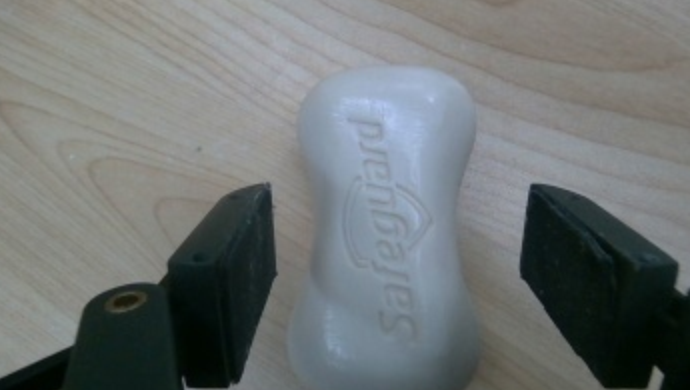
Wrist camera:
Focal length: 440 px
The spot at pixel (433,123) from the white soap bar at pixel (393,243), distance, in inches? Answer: 1.3 in or so.
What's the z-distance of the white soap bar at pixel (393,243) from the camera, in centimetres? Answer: Somewhere near 10.7 cm.
